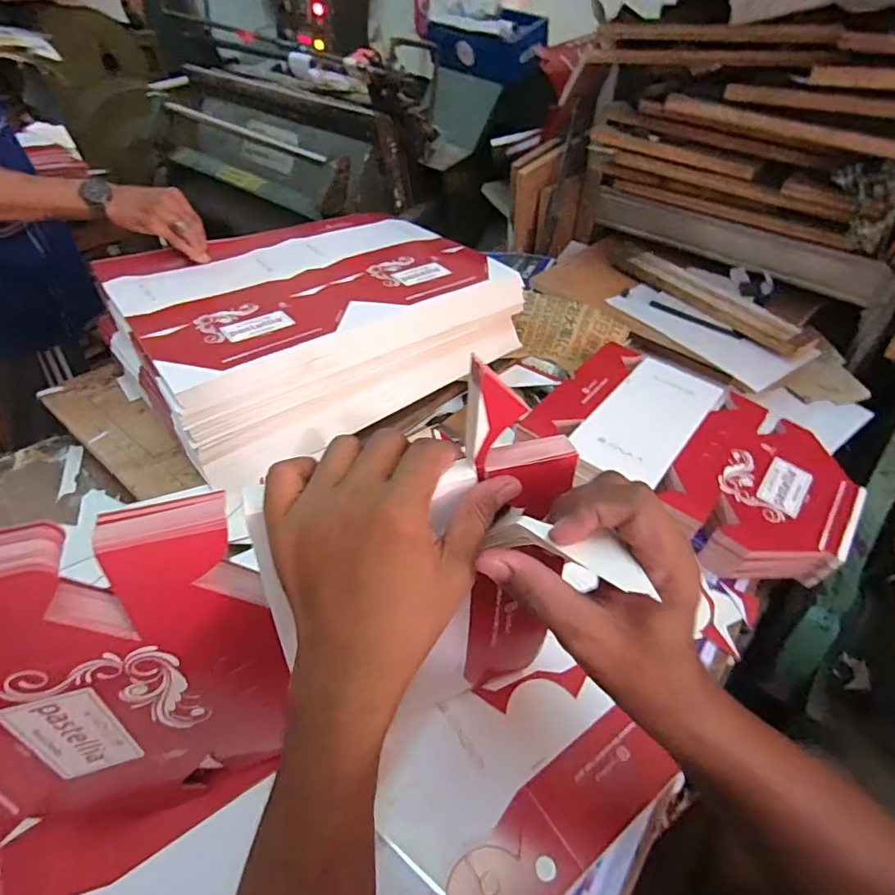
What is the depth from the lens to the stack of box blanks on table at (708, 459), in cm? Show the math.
Edges: (579, 369), (841, 564)
True size across the line of sight ≈ 43.6 cm
Size in pixels = √((841 - 579)² + (564 - 369)²) = 327 px
Focal length ≈ 520 px
Distance = focal length · true size / size in pixels = 520 · 43.6 / 327 = 69.3 cm
